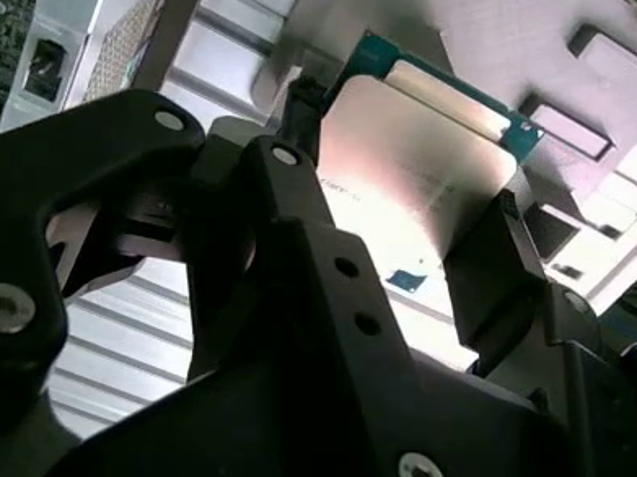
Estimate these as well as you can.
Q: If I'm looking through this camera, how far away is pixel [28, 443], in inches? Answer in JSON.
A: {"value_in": 2.7}
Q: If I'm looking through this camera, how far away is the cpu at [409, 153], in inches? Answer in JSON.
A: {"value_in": 5.9}
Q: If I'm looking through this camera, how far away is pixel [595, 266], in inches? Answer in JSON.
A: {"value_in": 17.4}
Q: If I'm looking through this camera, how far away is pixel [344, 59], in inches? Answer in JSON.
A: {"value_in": 14.0}
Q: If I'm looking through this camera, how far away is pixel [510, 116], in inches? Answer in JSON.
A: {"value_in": 6.0}
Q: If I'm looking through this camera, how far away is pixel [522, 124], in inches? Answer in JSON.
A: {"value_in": 6.0}
